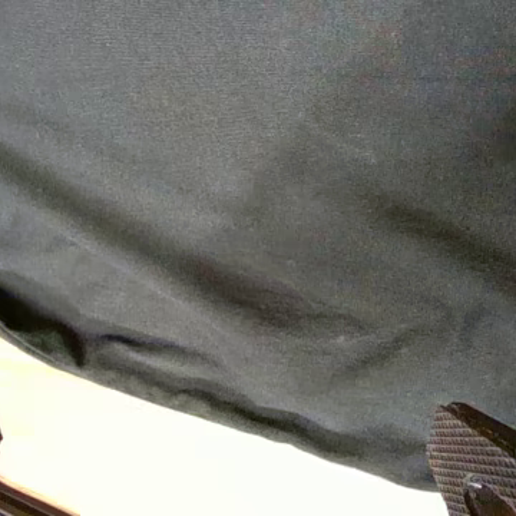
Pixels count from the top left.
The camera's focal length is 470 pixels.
find the forward offset of the dark cloth @ <298, 212> from the fingertips along the gripper's pointing direction
(Unit: m) Answer in JSON.
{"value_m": 0.081}

In the robot's wrist image, does the tool tip move up or down to aim at the dark cloth @ <298, 212>? Answer in JSON.
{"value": "up"}

Looking at the gripper, is the dark cloth @ <298, 212> off to its left or its right? Answer in JSON.
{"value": "right"}

